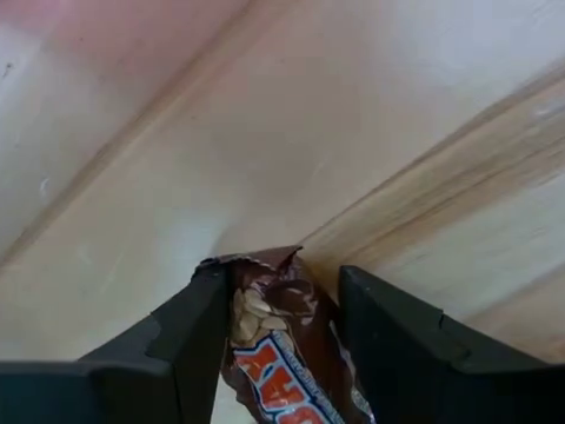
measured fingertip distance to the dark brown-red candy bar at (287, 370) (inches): 1.0
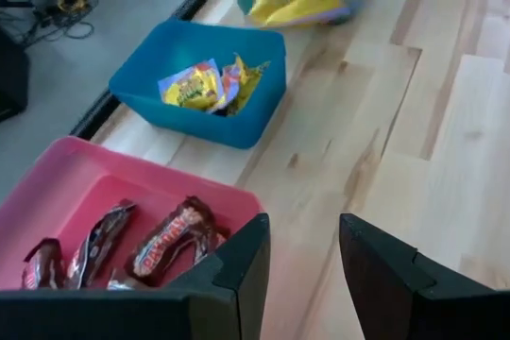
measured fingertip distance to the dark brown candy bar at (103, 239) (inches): 10.7
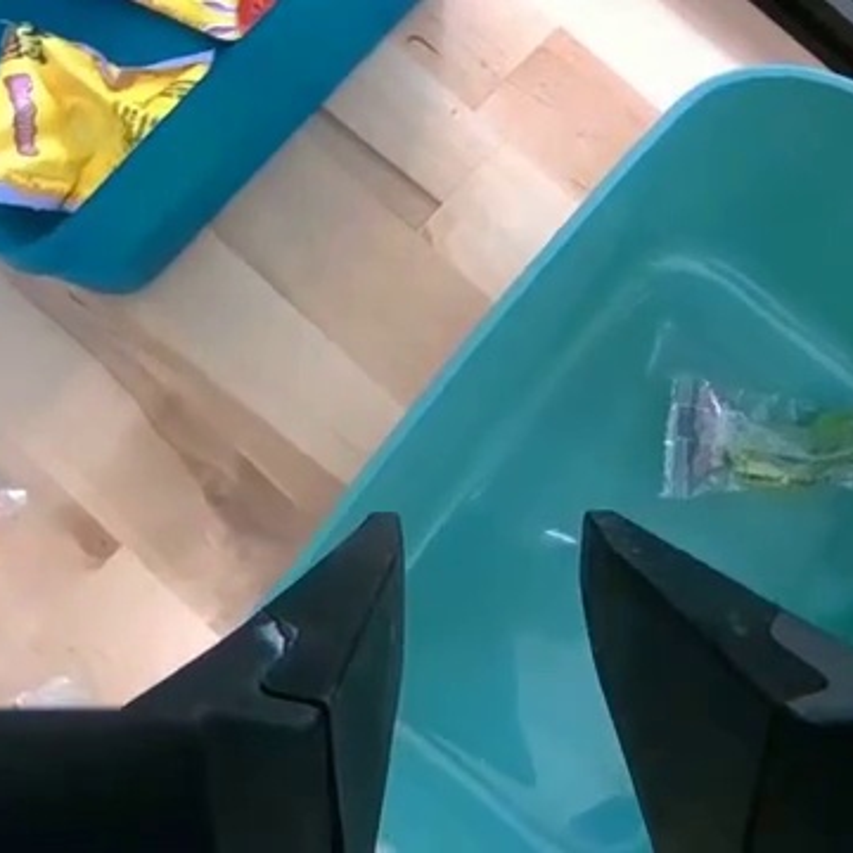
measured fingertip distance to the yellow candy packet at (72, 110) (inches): 8.0
